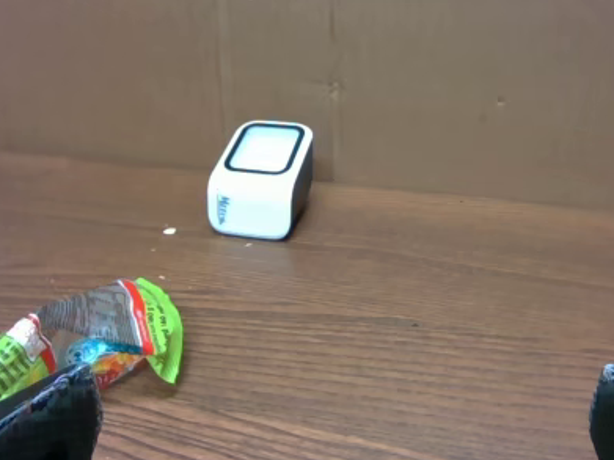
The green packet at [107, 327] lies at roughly thirty-three centimetres from the camera.
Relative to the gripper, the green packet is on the left.
